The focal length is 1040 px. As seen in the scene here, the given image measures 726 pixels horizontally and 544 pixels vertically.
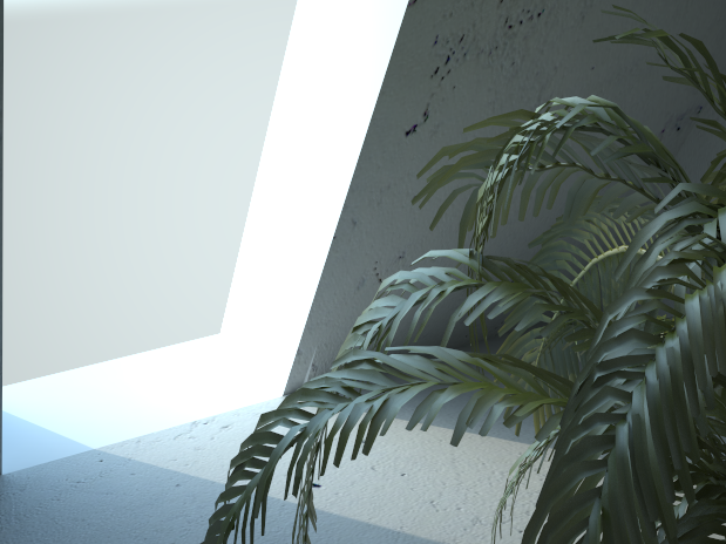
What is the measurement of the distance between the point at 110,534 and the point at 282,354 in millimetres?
670

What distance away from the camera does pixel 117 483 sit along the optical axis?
211 centimetres

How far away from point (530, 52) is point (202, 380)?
1157mm

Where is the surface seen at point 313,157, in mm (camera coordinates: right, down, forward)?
(-101, -234, 2112)

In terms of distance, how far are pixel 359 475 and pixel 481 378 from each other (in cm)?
113

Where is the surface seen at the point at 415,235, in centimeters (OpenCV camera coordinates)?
(11, -8, 225)

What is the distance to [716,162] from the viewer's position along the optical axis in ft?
4.03

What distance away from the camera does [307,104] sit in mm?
2087

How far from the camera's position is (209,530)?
1.03m

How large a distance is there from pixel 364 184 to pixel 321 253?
0.21 metres

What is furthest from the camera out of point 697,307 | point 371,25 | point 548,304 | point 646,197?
point 371,25

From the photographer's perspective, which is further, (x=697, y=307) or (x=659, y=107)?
(x=659, y=107)

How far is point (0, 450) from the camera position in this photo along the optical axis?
6.96ft

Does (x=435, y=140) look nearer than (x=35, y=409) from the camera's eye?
Yes

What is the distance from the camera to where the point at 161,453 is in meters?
2.24

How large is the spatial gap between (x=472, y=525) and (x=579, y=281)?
0.61 m

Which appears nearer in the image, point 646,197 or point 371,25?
point 646,197

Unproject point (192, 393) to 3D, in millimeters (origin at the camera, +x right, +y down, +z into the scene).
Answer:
(-410, 291, 2509)

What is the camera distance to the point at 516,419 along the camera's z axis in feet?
3.06

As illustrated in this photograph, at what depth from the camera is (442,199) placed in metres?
2.19

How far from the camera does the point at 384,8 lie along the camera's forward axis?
177cm

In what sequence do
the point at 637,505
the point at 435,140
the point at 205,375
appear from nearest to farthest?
1. the point at 637,505
2. the point at 435,140
3. the point at 205,375

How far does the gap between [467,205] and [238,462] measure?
45 centimetres
